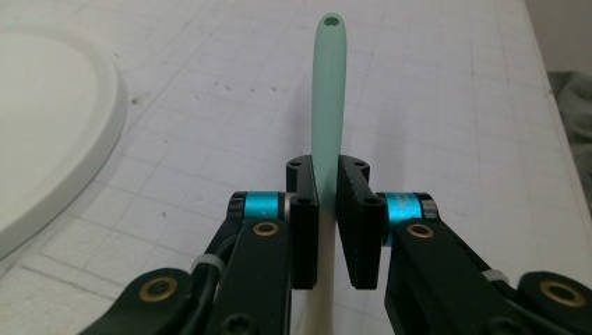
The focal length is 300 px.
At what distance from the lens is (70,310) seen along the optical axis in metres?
0.119

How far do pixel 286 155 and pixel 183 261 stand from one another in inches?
2.93

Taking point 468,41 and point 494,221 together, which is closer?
point 494,221

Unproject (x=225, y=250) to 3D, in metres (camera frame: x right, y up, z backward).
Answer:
(-0.017, -0.019, -0.071)

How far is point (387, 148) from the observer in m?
0.172

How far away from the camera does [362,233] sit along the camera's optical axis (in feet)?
0.254

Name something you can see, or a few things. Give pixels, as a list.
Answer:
- handle (328, 90)

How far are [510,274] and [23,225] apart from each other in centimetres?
21.3

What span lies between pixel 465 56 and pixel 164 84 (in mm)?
220

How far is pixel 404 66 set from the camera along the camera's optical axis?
219mm

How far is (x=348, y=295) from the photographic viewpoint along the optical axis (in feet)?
0.370

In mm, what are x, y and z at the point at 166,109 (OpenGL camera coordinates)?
(-80, 36, -188)

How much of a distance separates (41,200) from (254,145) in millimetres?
103

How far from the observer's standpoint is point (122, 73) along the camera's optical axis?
0.208 m

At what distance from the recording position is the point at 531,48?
9.30 inches

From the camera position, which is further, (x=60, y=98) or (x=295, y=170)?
(x=60, y=98)

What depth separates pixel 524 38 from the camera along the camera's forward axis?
9.61 inches

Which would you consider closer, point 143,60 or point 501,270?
point 501,270
